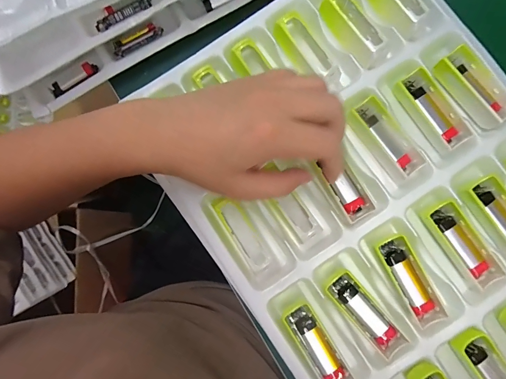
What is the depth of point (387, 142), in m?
0.29
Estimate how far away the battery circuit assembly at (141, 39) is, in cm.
40.7
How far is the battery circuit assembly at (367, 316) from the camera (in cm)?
28.0
